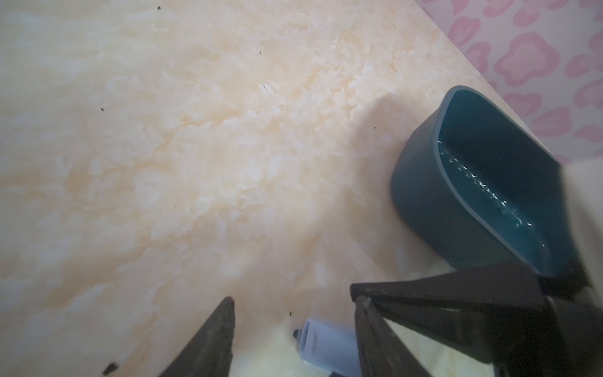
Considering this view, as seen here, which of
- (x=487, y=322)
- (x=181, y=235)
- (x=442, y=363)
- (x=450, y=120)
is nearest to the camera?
(x=487, y=322)

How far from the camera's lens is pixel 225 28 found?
234mm

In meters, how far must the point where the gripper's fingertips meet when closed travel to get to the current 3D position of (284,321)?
0.063

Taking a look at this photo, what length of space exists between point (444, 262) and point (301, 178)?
0.166m

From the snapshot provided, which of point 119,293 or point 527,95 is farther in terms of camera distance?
point 527,95

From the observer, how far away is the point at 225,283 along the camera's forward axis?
14.3 cm

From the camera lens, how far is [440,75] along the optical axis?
1.195 ft

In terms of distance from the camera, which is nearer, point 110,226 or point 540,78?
point 110,226

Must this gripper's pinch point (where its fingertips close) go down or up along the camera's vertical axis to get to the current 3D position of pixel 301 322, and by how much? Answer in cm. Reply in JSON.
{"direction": "down", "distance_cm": 3.8}

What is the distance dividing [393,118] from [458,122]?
70 mm

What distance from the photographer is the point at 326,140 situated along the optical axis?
22.1 cm

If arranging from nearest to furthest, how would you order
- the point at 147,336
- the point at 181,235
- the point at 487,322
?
the point at 487,322 < the point at 147,336 < the point at 181,235

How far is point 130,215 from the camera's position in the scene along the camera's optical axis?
0.139m

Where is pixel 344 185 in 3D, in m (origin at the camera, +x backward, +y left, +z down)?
(-0.207, -0.050, -0.003)

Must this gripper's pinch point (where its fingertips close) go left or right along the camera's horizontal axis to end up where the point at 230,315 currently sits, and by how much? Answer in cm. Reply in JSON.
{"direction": "left", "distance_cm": 2.5}

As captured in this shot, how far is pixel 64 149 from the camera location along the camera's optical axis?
5.55 inches

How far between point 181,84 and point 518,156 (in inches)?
14.17

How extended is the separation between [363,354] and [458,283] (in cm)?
5.3

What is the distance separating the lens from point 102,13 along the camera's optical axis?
190 millimetres

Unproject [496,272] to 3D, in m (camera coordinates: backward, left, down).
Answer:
(-0.090, -0.087, 0.034)

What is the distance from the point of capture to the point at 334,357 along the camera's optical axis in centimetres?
12.2

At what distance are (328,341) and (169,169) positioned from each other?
0.508 feet

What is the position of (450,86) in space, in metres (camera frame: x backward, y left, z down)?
(-0.362, -0.270, -0.164)

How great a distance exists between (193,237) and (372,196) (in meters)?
0.165

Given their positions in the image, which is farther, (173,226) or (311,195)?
(311,195)

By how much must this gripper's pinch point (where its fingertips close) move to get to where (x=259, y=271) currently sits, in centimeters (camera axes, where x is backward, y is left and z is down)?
(-5.9, 2.4, 0.6)

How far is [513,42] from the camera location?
0.419 meters
